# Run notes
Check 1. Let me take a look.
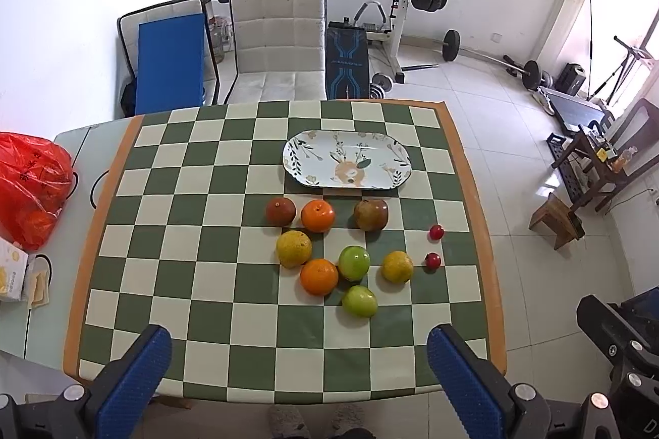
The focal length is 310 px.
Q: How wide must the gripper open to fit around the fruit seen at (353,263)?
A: About 5.5 centimeters across.
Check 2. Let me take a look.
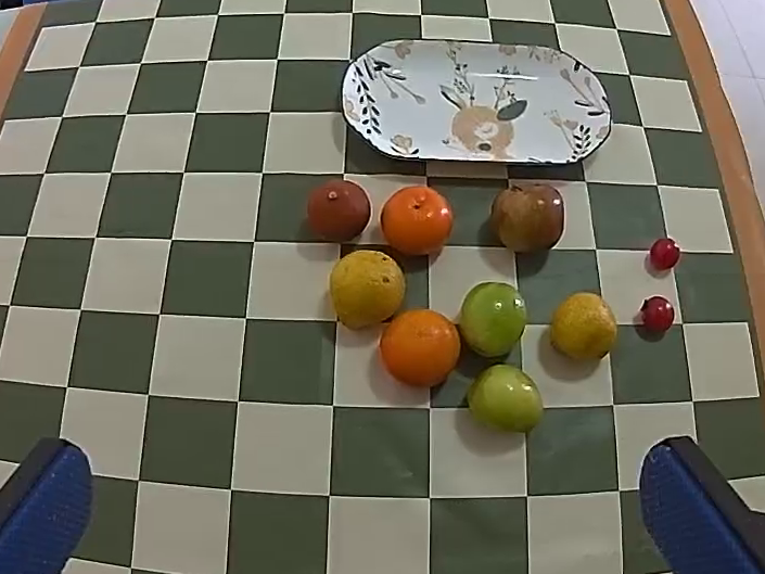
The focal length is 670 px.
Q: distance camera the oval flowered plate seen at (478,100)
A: I'd estimate 67.0 centimeters.
